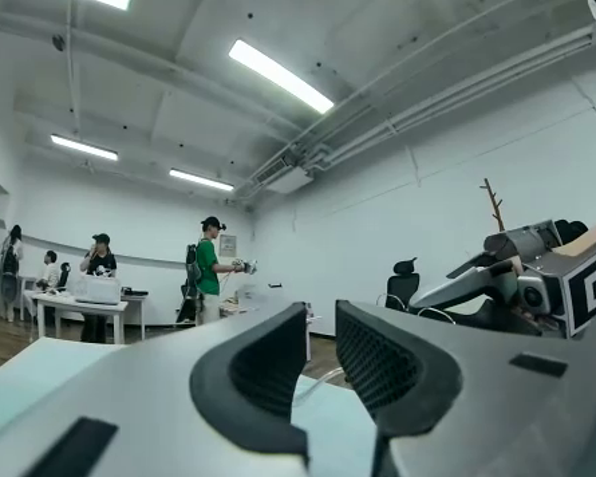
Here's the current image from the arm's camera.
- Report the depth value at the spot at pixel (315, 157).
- About 315.1cm.
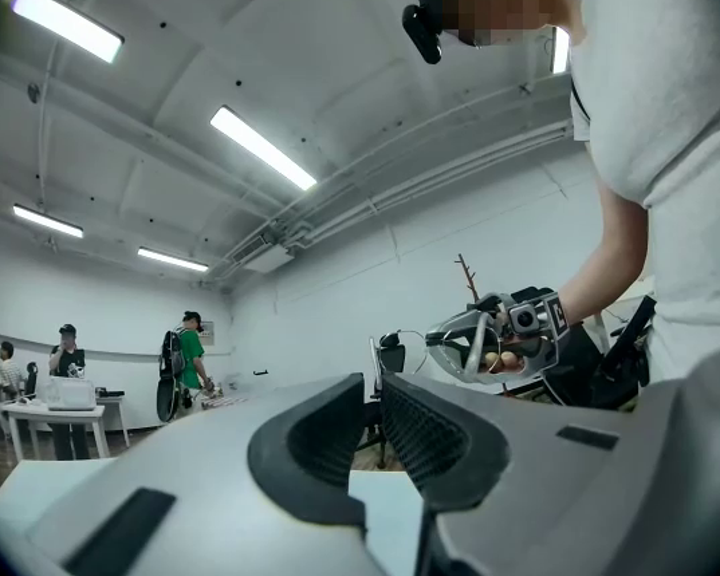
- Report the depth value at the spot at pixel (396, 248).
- About 299.0cm.
